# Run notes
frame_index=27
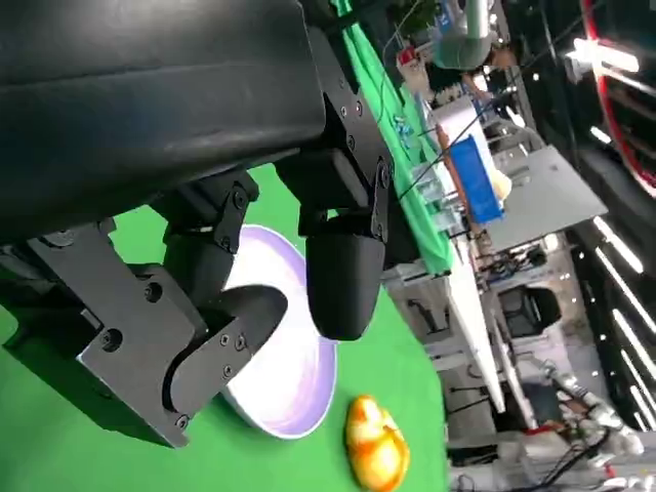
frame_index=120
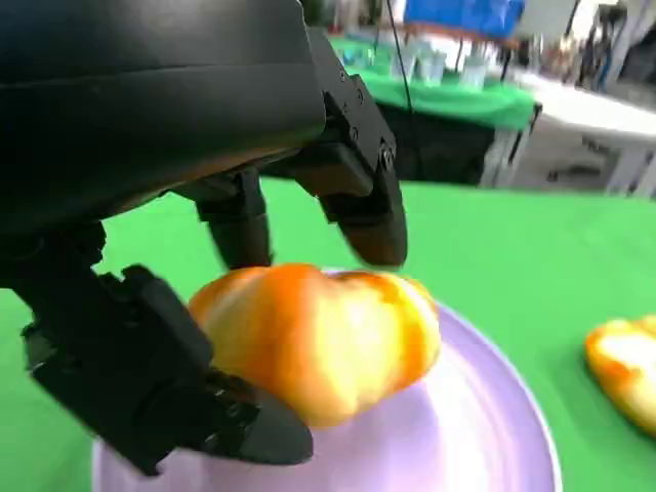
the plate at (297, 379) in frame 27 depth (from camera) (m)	0.401
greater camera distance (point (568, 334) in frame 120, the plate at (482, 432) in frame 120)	point (568, 334) in frame 120
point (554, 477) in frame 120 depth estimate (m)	0.161
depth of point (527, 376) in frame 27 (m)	2.981
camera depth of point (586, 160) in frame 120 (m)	3.459
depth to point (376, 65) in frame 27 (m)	1.077
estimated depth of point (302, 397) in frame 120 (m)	0.117
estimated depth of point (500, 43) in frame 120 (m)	0.856
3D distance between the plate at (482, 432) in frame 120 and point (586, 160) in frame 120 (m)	3.979
